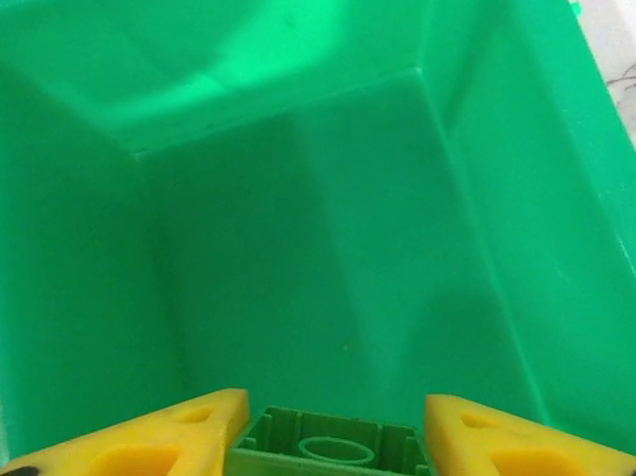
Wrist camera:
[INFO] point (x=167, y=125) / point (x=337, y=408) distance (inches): 3.9
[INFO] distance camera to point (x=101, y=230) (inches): 5.3
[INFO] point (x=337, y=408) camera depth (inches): 6.1
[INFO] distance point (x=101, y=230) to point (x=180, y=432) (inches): 3.0
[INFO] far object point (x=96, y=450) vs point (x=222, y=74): point (x=222, y=74)
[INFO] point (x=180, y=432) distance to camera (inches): 3.0
